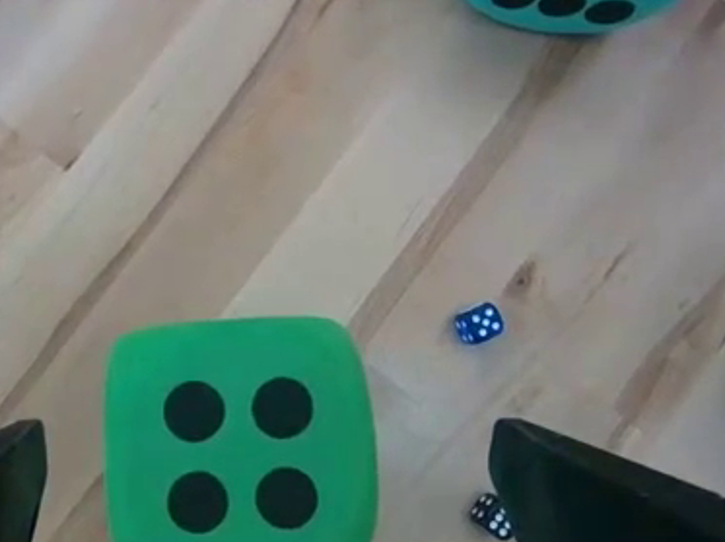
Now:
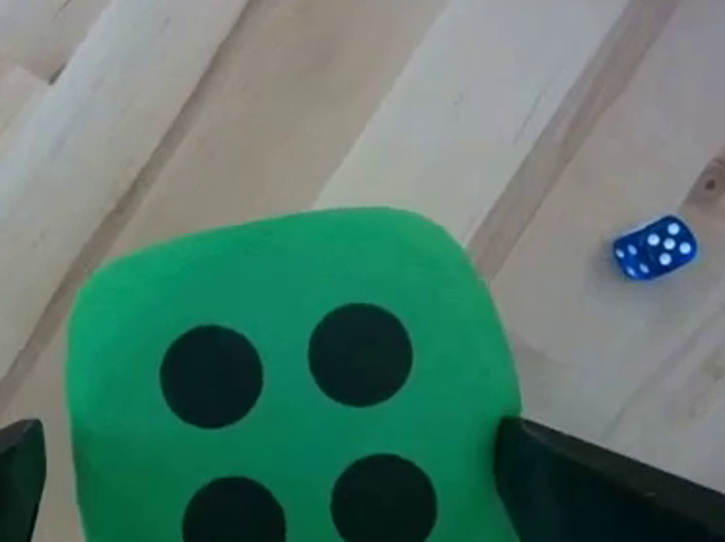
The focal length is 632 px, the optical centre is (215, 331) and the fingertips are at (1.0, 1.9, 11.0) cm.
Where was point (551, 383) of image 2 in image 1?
[408, 412]
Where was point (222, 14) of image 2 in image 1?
[194, 134]
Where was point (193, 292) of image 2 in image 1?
[188, 358]
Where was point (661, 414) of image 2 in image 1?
[479, 439]
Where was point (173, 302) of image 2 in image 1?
[176, 362]
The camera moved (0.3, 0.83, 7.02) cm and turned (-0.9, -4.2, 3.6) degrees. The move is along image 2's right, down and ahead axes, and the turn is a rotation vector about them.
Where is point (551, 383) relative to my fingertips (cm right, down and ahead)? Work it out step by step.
Match in image 1: (408, 412)
Lens distortion: small
With the camera's turn undone = (408, 412) rotated by (0.9, 4.2, -3.6) degrees = (464, 390)
Parallax in x = 464 − 551 = -87 px
Pixels from centre = 464 − 215 = 249 px
Depth = (focal length × move right − pixels from centre × move ahead) / parallax = (632 × 0.3 − 249 × 7.02) / (-87) = (189.6 − 1747.98) / (-87) = -1558.38 / (-87) = 17.9 cm
Right of the camera = (x − centre x) × depth / focal length = (551 − 215) × 17.9 / 632 = 9.5 cm
Down from the camera = (y − centre y) × depth / focal length = (383 − 331) × 17.9 / 632 = 1.5 cm
From the fingertips = (right, down, depth) − fingertips = (9.5, 1.5, 17.9) − (1.0, 1.9, 11.0) = (8.5, -0.4, 6.9) cm
Is that point where the fingertips would close? no
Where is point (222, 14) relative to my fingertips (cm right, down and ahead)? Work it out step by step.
Match in image 1: (194, 134)
Lens distortion: small
With the camera's turn undone = (194, 134) rotated by (0.9, 4.2, -3.6) degrees = (228, 123)
Parallax in y = 123 − 14 = 109 px
Pixels from centre = 123 − 331 = -208 px
Depth = (focal length × move down − pixels from centre × move ahead) / parallax = (632 × 0.83 − (-208) × 7.02) / 109 = (524.56 − (-1460.16)) / 109 = 1984.72 / 109 = 18.2 cm
Right of the camera = (x − centre x) × depth / focal length = (222 − 215) × 18.2 / 632 = 0.2 cm
Down from the camera = (y − centre y) × depth / focal length = (14 − 331) × 18.2 / 632 = -9.1 cm
From the fingertips = (right, down, depth) − fingertips = (0.2, -9.1, 18.2) − (1.0, 1.9, 11.0) = (-0.8, -11.0, 7.2) cm
Is that point where the fingertips would close? no
